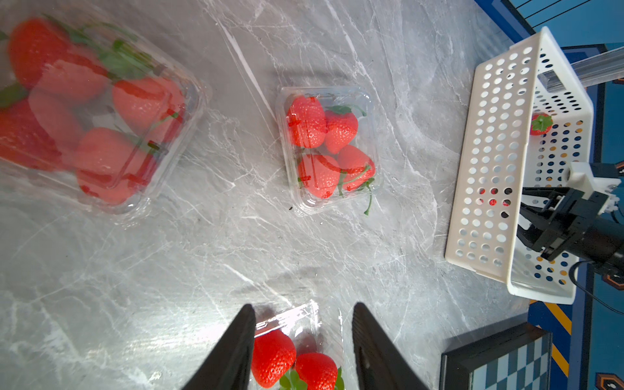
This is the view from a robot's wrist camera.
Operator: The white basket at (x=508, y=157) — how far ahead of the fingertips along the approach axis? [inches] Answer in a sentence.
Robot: To be level with the white basket at (x=508, y=157), the gripper must still advance 8.9 in.
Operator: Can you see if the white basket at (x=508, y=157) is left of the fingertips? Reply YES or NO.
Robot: NO
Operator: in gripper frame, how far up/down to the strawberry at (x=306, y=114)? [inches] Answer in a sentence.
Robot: The gripper's vertical error to the strawberry at (x=306, y=114), expressed in its own frame, is 2.3 in up.
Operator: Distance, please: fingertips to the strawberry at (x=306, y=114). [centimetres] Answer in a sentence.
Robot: The gap from the gripper tips to the strawberry at (x=306, y=114) is around 14.4 cm.
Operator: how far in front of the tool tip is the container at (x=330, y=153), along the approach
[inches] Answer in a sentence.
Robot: The fingertips would come level with the container at (x=330, y=153) after a forward move of 5.1 in.
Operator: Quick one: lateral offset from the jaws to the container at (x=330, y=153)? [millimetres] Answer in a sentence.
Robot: The lateral move that lines the hand up with the container at (x=330, y=153) is 22 mm to the right.
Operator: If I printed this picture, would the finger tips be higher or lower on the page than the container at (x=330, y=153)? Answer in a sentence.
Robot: The finger tips are lower in the picture.
